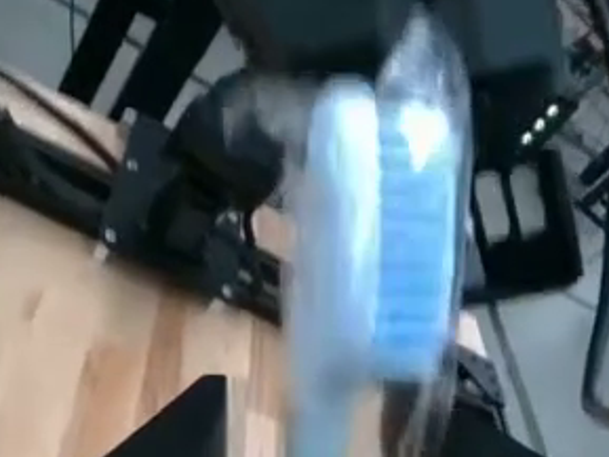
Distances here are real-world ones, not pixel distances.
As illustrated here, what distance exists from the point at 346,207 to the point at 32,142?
53.5 cm

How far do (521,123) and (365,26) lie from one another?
0.288ft

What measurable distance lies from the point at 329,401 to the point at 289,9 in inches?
1.92

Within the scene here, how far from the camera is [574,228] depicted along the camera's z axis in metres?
0.184

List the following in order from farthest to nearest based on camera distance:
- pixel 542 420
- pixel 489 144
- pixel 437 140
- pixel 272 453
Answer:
pixel 542 420
pixel 272 453
pixel 489 144
pixel 437 140

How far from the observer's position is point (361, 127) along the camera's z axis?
73 millimetres

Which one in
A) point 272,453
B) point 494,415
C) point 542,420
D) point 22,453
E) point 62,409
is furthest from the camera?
point 542,420

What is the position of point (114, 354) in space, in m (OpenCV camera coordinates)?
(-0.136, 0.091, 0.474)

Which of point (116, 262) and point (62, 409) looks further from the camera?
point (116, 262)

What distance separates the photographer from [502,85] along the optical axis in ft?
0.456

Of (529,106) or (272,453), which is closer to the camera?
(529,106)

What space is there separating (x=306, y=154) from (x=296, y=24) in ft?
0.070

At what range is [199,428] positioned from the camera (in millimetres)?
81

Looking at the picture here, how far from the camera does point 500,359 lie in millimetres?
2801

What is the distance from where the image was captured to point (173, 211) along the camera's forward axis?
549mm

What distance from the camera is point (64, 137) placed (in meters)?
0.605

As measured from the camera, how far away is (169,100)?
2.950ft

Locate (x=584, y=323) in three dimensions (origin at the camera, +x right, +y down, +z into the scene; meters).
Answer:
(1.434, 0.495, 3.625)

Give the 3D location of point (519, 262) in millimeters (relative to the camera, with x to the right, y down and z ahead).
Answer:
(55, 9, 182)

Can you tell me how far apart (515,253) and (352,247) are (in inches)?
4.79

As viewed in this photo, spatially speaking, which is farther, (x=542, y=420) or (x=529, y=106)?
(x=542, y=420)

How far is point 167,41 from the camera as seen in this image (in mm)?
867

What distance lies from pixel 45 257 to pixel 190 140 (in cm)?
14.1
